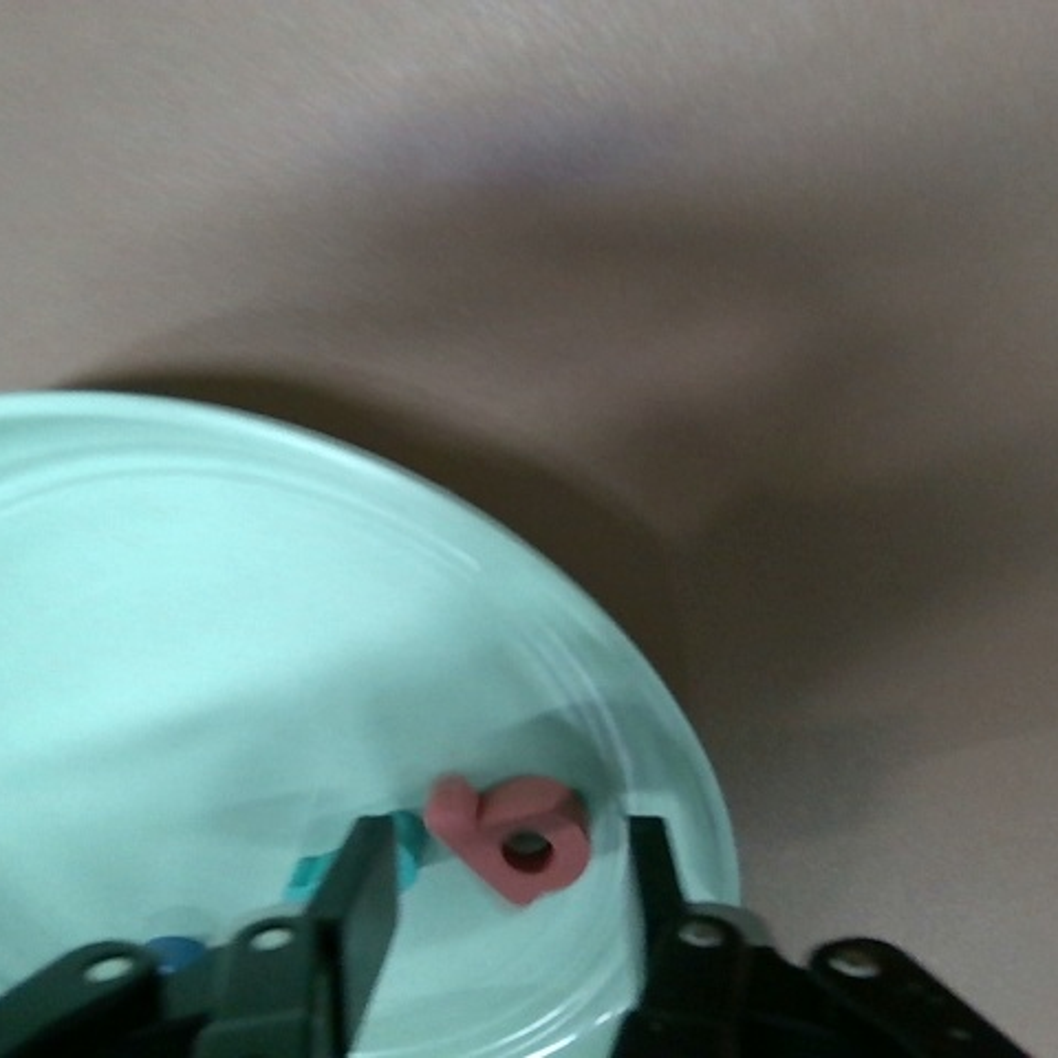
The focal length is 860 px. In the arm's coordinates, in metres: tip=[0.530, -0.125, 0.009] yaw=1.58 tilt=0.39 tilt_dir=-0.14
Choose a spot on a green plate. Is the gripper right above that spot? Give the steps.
Green plate: pixel (115, 618)
Where the gripper would land: (510, 847)
Offset right in the image ≈ -0.073 m
Offset up in the image ≈ 0.047 m
Image right, in the arm's axes = (cos(yaw), sin(yaw)) = (cos(1.58), sin(1.58)) = (-0.009, 1.000)
Image up, in the arm's axes = (-sin(yaw), cos(yaw)) = (-1.000, -0.009)
Move = offset right × image right + offset up × image up = -0.073 × (-0.009, 1.000) + 0.047 × (-1.000, -0.009) = (-0.046, -0.073) m
New position = tip + move = (0.530, -0.125) + (-0.046, -0.073) = (0.484, -0.198) m
Length of the move = √((-0.046)² + (-0.073)²) = 0.086 m
Lined up (within 0.02 m)? 0.086 ≥ 0.02, so no
